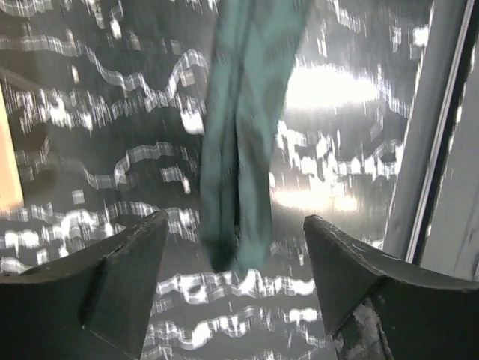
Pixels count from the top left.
Measured at the fingertips, my distance to the green fabric at x=258, y=31 is 16.5 centimetres.
